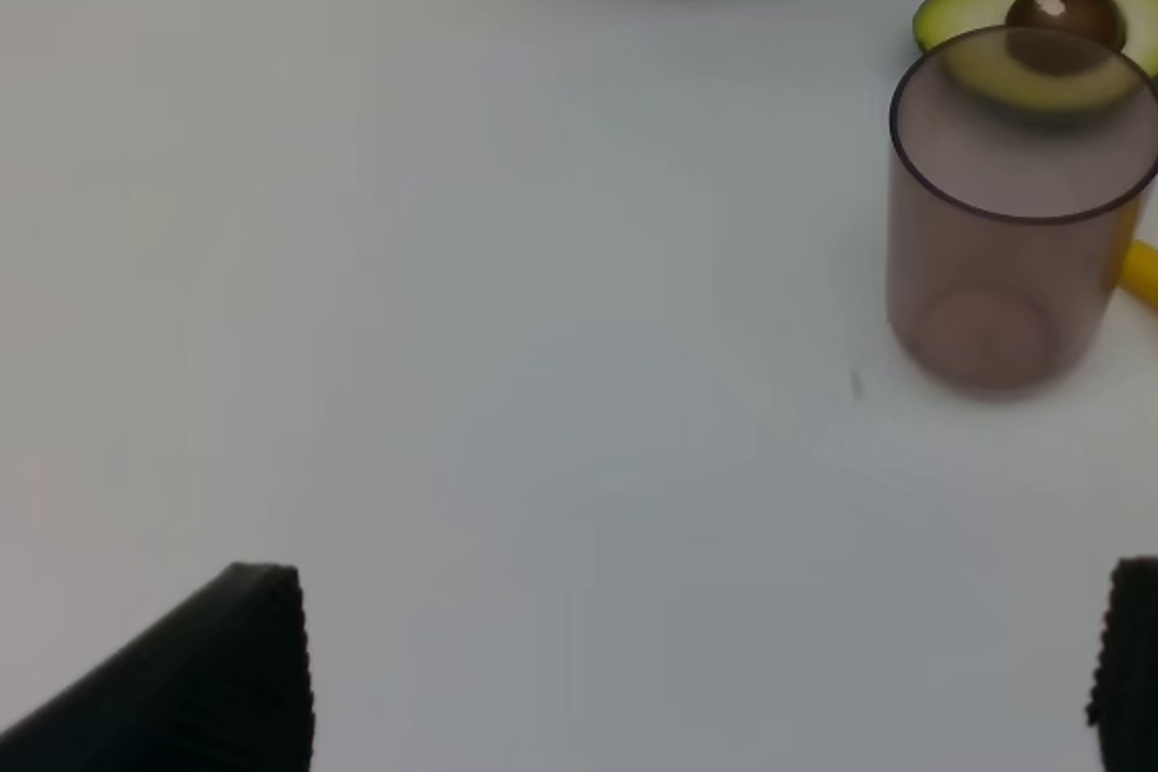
the translucent mauve cup at pixel column 1024, row 170 - width:
6 centimeters
the translucent mauve cup at pixel column 1024, row 170 estimated length:
10 centimeters
distance from camera to the translucent mauve cup at pixel column 1024, row 170:
34 centimeters
